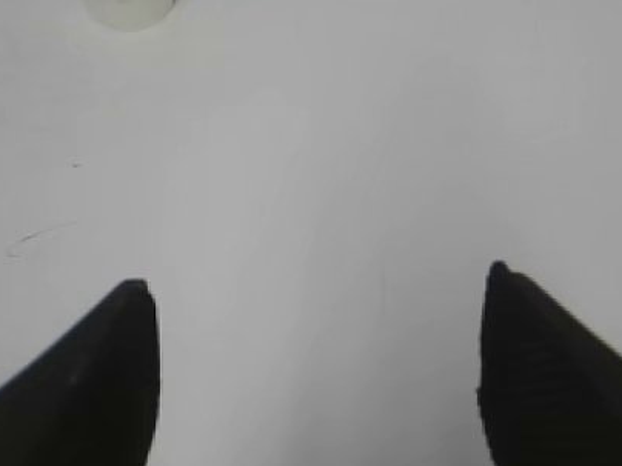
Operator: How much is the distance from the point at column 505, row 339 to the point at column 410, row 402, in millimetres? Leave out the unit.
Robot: 233
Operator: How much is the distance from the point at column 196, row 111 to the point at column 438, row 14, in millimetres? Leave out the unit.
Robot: 162
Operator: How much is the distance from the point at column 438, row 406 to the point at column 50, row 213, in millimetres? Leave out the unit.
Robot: 211
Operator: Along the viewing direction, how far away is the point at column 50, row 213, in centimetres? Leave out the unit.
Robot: 38.6
